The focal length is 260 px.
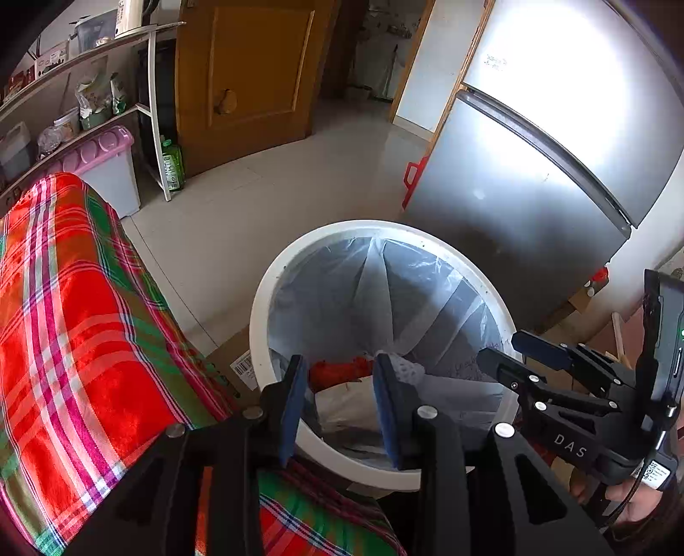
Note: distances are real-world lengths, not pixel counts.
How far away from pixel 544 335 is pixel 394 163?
4.170 feet

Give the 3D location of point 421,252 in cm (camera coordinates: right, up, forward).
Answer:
(9.1, 4.5, 27.4)

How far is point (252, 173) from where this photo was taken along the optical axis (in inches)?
42.10

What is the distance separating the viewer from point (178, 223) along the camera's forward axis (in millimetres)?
816

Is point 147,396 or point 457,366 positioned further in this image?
point 457,366

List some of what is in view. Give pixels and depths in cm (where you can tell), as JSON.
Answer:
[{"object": "barcode label", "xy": [243, 368], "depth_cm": 40.9}, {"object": "plaid cloth", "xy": [77, 333]}]

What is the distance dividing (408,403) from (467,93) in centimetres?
59.6

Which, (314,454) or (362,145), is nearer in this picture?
(314,454)

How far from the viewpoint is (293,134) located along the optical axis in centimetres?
126.7

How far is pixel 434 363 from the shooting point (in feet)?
1.053

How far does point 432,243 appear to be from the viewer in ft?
0.869

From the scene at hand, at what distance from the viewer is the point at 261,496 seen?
0.095 metres

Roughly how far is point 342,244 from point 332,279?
1.69 inches

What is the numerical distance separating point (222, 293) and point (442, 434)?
743mm

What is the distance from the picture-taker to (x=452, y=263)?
0.865ft

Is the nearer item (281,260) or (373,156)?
(281,260)

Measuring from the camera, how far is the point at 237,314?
2.260ft

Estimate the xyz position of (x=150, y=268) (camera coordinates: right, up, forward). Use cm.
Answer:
(-60.3, 8.4, 68.9)
